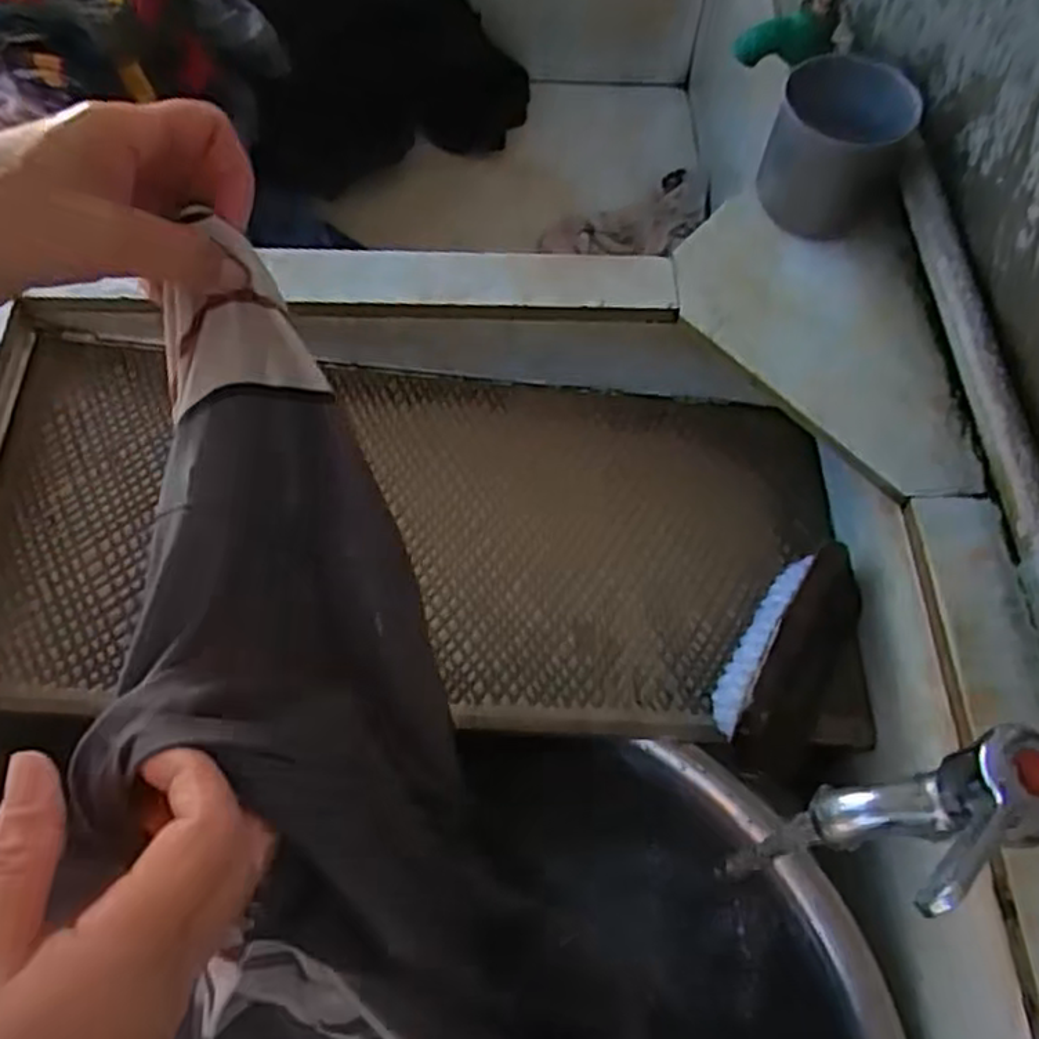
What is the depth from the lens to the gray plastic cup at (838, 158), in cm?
50.5
